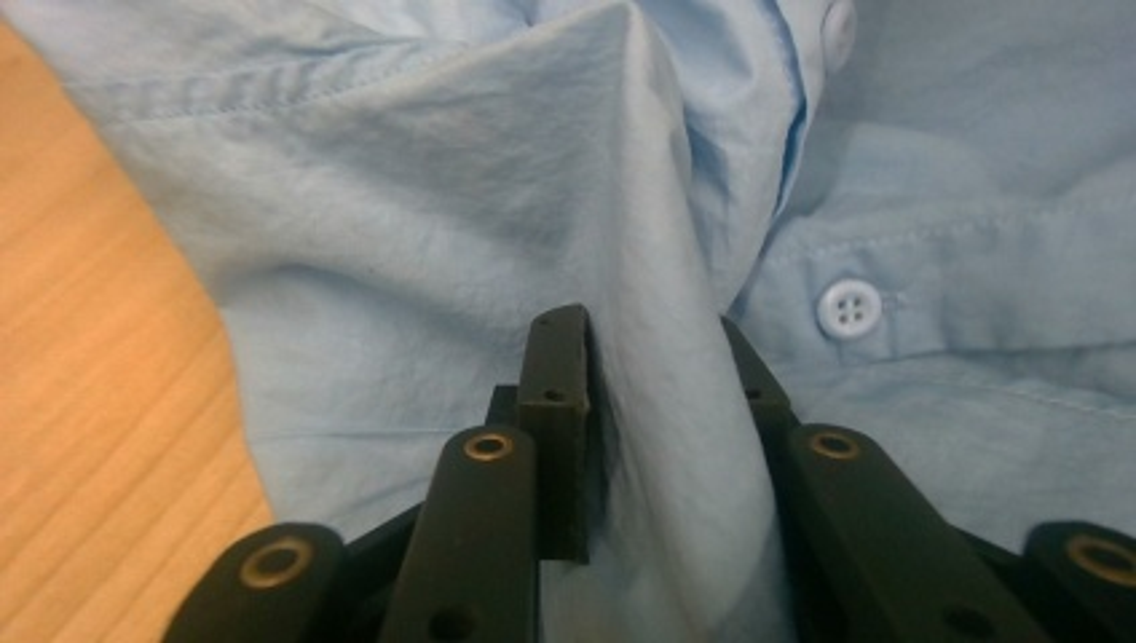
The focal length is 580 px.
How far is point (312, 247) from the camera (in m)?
0.114
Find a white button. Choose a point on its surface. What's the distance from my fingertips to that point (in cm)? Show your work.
Where the fingertips would meet: pixel (621, 354), depth: about 11.2 cm
White button: pixel (850, 306), depth: about 10.7 cm
Ahead = object depth - fingertip depth = 10.7 - 11.2 = -0.5 cm
Right of the fingertips: about 4.2 cm
Down from the fingertips: about -0.9 cm
Total distance = sqrt(ahead^2 + right^2 + down^2) = sqrt((-0.5)^2 + 4.2^2 + (-0.9)^2) = 4.3 cm
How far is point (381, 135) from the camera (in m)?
0.111
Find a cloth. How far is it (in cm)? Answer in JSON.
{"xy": [432, 167], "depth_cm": 11.4}
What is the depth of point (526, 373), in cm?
8.5
